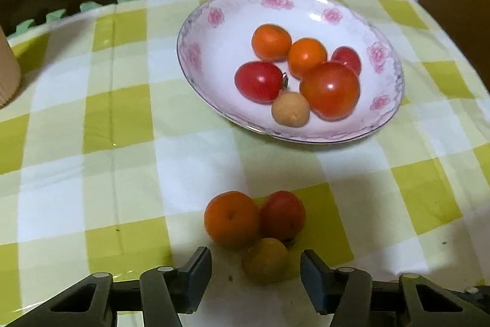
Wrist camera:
Input: In a top-to-bottom list of what's in the photo, would the red tomato @ column 257, row 80 be placed after the small brown round fruit @ column 266, row 260?
(A) no
(B) yes
Output: A
Input: If each object's y is its pixel distance from the top edge of the image, which is nearer zero, the red tomato @ column 257, row 80 or the small brown round fruit @ column 266, row 260?
(A) the red tomato
(B) the small brown round fruit
Output: A
